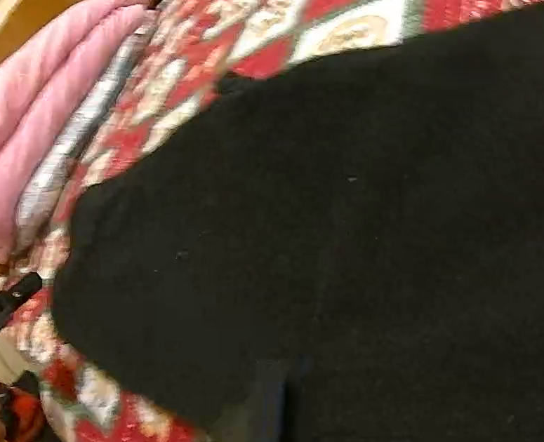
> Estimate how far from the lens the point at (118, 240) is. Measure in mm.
about 282 mm
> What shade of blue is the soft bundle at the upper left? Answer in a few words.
It's pink, not blue.
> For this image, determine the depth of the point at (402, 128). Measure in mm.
about 132 mm
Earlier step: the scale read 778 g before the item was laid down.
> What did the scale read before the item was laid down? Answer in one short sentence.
The scale read 778 g.
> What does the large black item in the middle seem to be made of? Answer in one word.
Fabric
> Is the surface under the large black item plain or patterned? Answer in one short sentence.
The surface is patterned.
